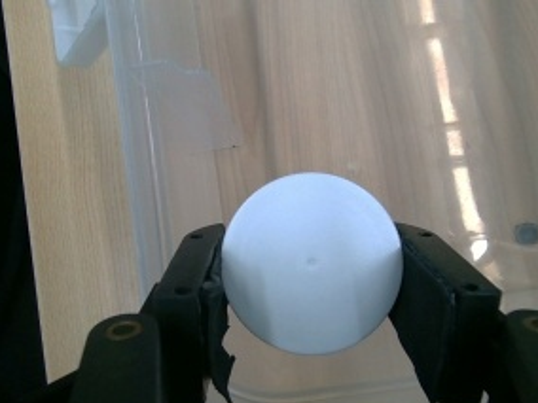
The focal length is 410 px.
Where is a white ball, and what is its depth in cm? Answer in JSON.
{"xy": [313, 265], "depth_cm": 8.1}
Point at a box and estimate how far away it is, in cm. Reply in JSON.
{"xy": [485, 106], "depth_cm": 20.3}
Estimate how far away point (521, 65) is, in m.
0.20
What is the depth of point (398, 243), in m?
0.09
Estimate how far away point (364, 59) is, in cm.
20.6
